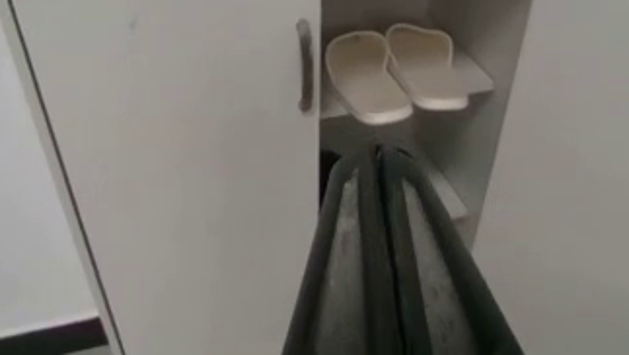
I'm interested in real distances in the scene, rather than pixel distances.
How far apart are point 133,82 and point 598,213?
21.14 inches

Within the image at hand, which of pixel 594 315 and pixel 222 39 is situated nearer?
pixel 222 39

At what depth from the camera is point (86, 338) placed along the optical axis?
117.0cm

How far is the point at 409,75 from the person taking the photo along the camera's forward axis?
79.2 cm

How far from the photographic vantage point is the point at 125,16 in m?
0.527

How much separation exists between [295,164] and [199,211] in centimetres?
11.2

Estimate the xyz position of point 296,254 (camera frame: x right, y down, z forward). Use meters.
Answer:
(-0.021, 0.092, 0.769)

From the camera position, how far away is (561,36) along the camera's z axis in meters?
0.671

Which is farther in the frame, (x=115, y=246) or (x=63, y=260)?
(x=63, y=260)

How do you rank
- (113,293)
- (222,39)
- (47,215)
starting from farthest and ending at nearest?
(47,215) → (113,293) → (222,39)

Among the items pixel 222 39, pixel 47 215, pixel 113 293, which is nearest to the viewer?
pixel 222 39

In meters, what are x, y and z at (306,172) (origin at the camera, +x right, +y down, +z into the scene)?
(-0.008, -0.005, 0.692)

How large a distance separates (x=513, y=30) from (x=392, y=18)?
0.253 metres

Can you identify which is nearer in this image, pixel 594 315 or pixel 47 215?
pixel 594 315

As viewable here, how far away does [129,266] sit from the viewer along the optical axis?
692 millimetres

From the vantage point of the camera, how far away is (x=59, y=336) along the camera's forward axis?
1.147m

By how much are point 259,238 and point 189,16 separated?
0.926 feet

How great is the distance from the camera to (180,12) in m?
0.541

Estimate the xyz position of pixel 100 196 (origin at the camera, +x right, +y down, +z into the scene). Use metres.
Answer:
(-0.207, 0.018, 0.624)

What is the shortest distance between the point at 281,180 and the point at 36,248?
539mm

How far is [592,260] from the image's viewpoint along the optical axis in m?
0.783

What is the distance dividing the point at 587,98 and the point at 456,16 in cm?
25.1

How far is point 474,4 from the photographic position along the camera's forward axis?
2.676 feet
